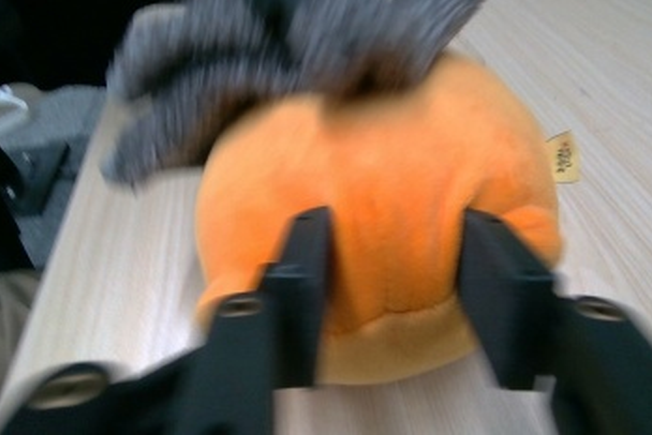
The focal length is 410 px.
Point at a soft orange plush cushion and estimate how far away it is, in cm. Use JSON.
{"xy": [424, 152], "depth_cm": 9.6}
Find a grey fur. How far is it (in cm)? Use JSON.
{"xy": [370, 36], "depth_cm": 9.6}
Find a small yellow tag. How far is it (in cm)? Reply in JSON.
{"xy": [563, 149], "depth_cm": 25.5}
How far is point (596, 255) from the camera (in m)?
0.199
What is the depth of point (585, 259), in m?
0.197
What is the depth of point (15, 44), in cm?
28.7
